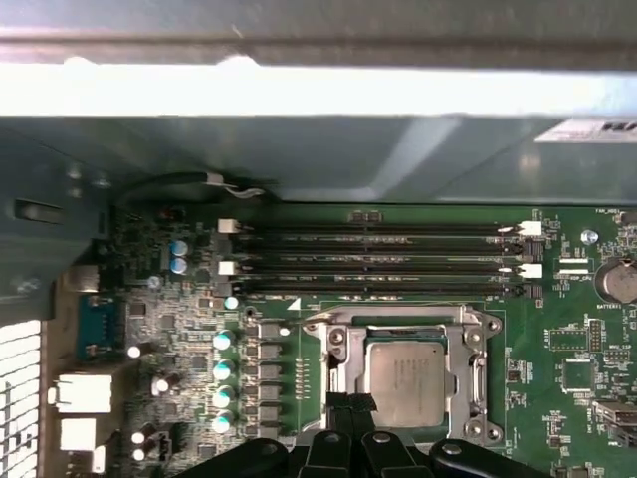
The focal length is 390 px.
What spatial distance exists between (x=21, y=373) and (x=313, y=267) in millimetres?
132

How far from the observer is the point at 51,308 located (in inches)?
6.77

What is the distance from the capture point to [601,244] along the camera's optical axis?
20.6 centimetres

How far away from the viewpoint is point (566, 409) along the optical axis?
0.202 meters

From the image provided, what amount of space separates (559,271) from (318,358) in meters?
0.135

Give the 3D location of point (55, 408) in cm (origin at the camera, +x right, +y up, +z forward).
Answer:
(-11.7, -7.3, 17.2)

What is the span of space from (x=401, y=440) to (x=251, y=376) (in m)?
0.110

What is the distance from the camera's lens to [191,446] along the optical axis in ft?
0.659

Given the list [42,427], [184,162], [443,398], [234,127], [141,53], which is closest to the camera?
[141,53]

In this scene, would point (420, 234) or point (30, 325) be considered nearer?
point (30, 325)

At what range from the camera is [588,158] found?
0.403 ft

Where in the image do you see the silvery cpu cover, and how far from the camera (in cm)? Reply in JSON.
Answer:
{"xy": [467, 371], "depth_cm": 19.6}

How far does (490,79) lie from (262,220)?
15.8 centimetres

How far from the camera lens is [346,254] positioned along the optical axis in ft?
0.668

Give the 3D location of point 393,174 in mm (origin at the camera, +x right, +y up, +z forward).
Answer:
(29, 27, 153)

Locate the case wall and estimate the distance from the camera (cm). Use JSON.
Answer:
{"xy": [300, 149], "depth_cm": 13.2}

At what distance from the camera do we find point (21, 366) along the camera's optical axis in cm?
15.6

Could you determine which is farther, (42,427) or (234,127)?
(42,427)

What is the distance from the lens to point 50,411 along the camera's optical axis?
171 mm
